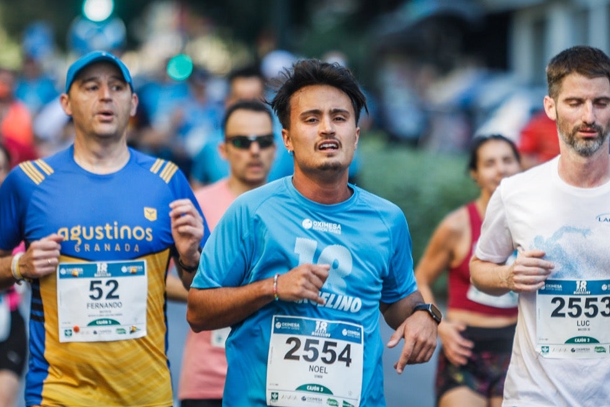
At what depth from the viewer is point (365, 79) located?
5567 centimetres

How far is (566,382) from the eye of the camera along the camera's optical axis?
9.51 metres

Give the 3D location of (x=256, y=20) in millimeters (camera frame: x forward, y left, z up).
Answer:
(61239, 1100, 4159)

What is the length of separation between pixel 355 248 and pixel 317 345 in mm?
357

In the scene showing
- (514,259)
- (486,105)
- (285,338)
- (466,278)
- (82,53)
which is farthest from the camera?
(486,105)

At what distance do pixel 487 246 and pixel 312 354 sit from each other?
178 cm

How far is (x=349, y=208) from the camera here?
8806mm

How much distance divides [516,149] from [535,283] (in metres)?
4.05

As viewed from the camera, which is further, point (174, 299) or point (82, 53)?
point (82, 53)

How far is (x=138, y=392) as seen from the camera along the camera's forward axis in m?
9.83

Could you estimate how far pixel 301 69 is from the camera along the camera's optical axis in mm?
8803

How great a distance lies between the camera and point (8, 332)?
47.5 feet

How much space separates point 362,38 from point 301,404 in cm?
5223

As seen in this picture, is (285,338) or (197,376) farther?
(197,376)

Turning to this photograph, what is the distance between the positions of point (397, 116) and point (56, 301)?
154 ft

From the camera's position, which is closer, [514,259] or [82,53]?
[514,259]

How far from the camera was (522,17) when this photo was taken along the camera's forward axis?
73.1 meters

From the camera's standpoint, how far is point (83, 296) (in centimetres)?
983

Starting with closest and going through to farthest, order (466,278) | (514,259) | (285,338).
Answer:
(285,338)
(514,259)
(466,278)

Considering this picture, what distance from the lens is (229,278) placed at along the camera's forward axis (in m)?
8.75

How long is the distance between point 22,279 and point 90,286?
280 millimetres

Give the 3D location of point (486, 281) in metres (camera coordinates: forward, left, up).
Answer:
(9.97, -0.67, -0.29)

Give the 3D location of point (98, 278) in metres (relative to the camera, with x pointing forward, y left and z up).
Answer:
(9.88, 0.76, -0.28)
